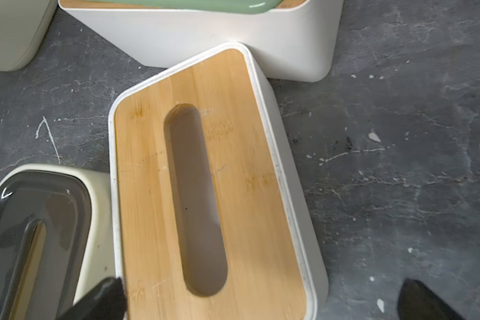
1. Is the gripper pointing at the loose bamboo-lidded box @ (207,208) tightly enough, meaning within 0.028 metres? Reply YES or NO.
NO
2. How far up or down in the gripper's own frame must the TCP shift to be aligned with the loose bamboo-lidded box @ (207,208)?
0.041 metres down
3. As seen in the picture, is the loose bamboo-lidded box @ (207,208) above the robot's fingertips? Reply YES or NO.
YES
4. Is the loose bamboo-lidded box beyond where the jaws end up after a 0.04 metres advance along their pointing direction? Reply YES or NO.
YES
